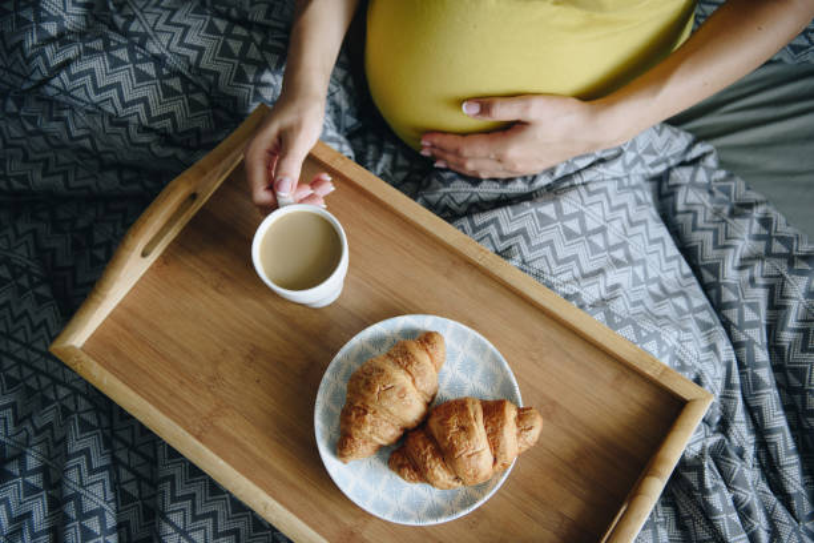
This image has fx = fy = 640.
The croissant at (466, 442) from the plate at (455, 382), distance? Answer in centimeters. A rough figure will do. 8 centimeters or so.
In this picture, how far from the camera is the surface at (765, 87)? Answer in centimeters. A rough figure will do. The camera is 82 centimeters from the surface at (765, 87).
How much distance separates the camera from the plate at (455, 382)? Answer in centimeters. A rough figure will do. I'd say 60 centimeters.
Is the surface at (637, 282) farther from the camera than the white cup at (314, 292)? yep
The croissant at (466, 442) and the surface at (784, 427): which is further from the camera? The surface at (784, 427), it's more distant.
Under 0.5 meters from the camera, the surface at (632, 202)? nope
